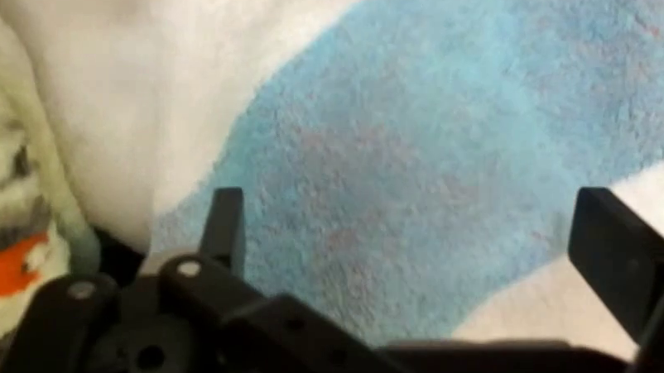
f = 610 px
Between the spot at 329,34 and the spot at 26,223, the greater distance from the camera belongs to the spot at 329,34.
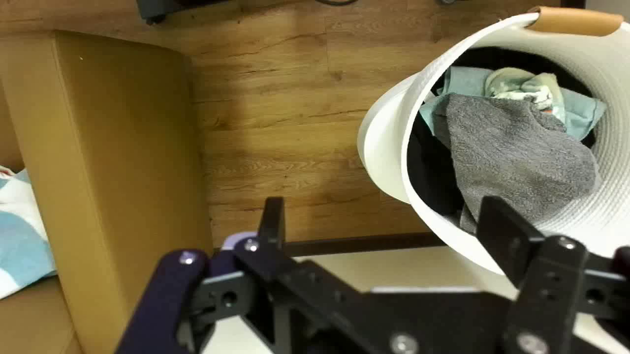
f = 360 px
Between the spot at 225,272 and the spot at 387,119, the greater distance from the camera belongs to the spot at 387,119.
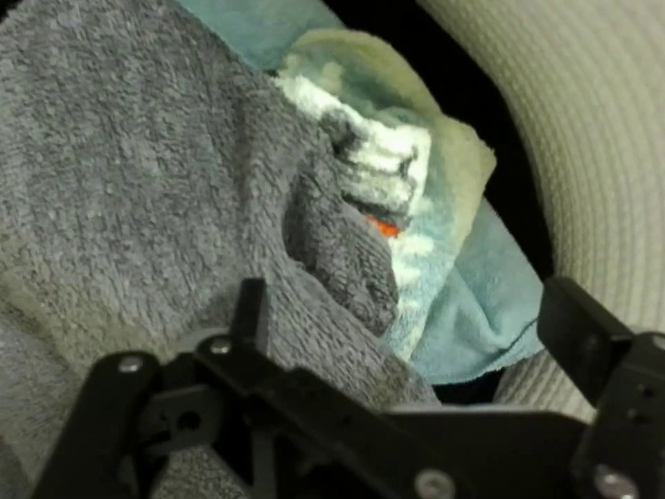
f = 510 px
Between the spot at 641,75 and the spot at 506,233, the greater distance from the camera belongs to the spot at 506,233.
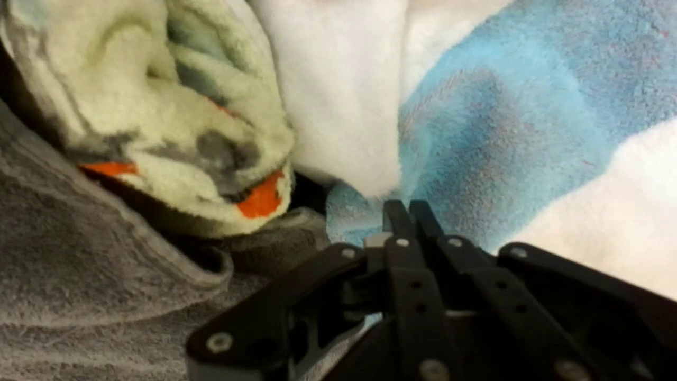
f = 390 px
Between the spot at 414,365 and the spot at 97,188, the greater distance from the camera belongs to the spot at 97,188.
